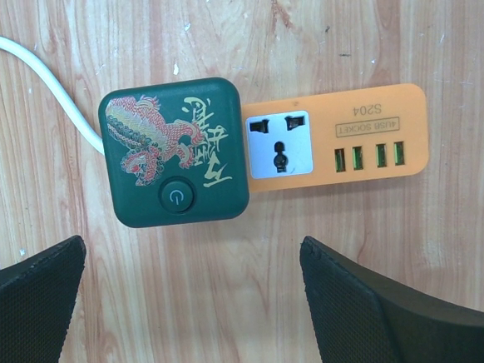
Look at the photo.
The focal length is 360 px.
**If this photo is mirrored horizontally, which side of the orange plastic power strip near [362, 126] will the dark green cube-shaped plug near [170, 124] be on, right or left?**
right

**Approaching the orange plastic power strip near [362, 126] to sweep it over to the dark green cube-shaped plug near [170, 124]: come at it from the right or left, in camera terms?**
right

